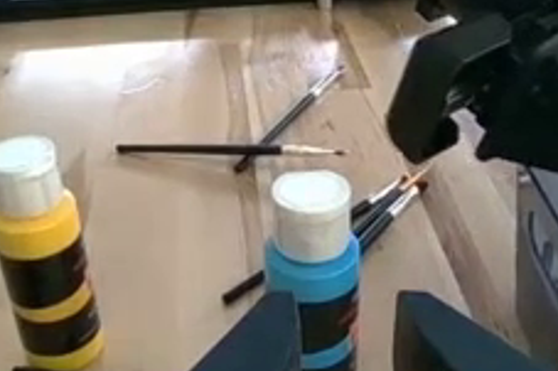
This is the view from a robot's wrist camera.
(1) Does nudging the yellow bottle at pixel x=33, y=217 toward the left edge of the picture mean closing in on the blue bottle at pixel x=310, y=251 sideways?
Solution: no
(2) To place a cup beside the yellow bottle at pixel x=33, y=217 on the side away from the blue bottle at pixel x=310, y=251, should it go left or right of the yellow bottle at pixel x=33, y=217 in the image?
Solution: left
